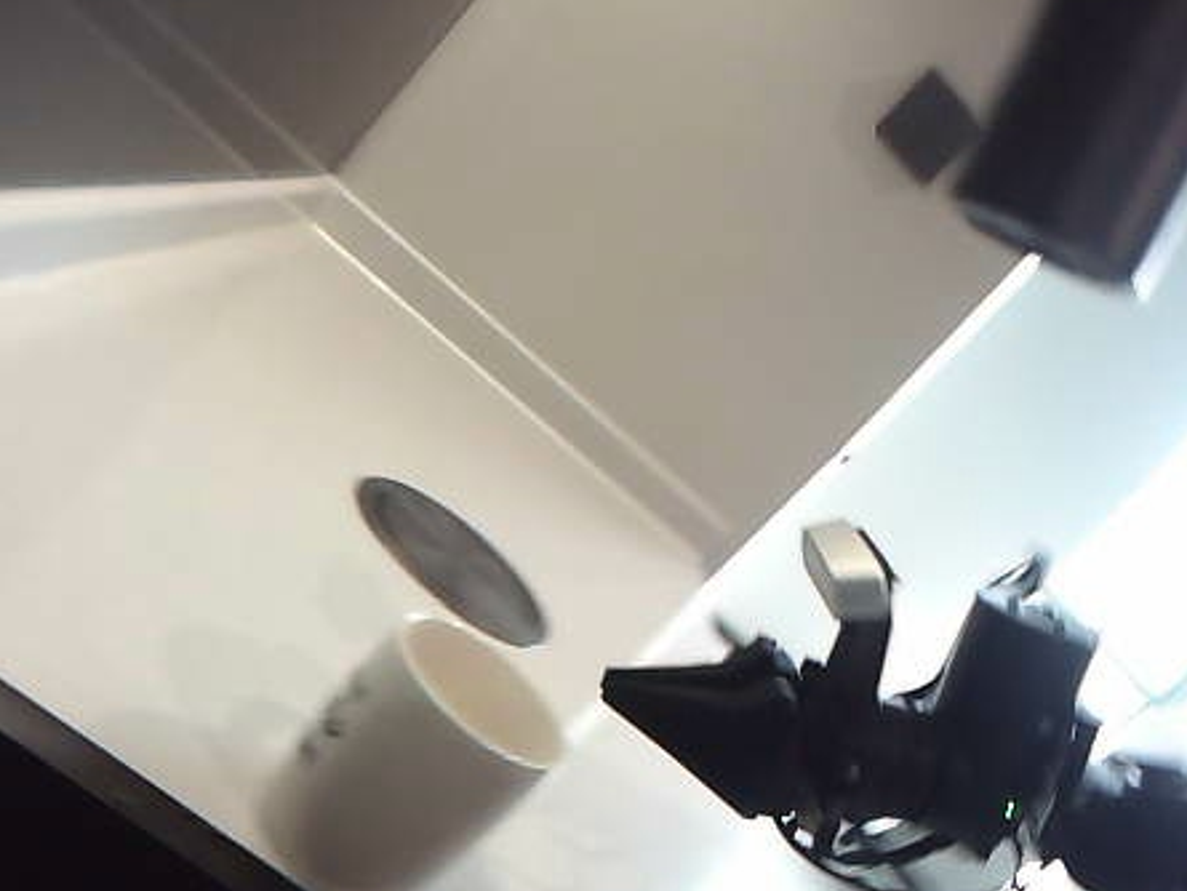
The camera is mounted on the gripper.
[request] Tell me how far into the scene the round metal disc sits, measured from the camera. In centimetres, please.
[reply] 84.5cm
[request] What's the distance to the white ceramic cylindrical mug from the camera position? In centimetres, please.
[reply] 44.4cm
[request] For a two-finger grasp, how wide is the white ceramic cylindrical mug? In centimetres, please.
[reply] 7.6cm
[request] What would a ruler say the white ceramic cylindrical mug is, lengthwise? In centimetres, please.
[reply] 11.6cm
